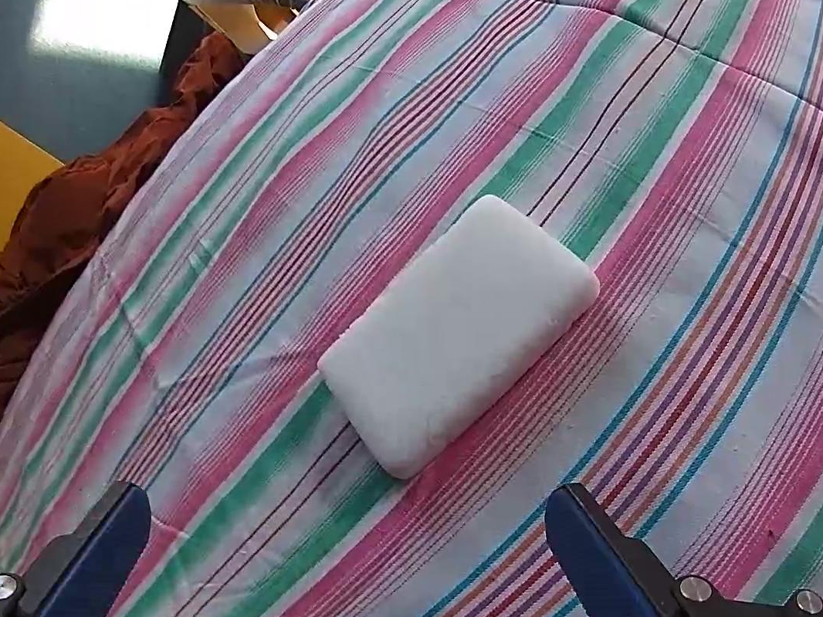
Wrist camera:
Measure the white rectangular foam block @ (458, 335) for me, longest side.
3.8 inches.
